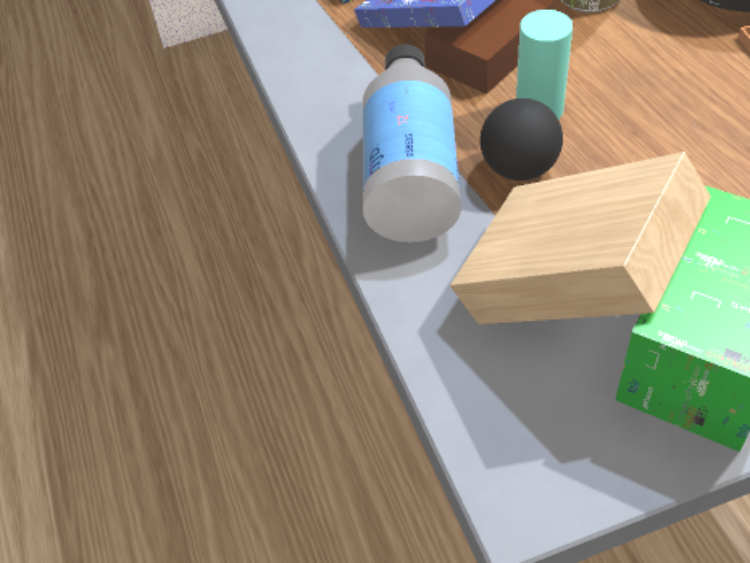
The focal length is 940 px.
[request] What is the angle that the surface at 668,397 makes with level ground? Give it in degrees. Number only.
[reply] 90
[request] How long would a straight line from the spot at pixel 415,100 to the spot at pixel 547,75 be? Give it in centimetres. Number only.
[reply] 10.2
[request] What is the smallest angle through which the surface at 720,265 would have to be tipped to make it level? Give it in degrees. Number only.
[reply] 0
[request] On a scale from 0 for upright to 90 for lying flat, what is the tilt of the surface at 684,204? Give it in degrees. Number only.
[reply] 36
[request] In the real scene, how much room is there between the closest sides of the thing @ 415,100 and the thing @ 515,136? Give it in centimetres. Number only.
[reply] 1.7
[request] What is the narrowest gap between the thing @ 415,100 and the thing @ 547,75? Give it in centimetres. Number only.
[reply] 5.2
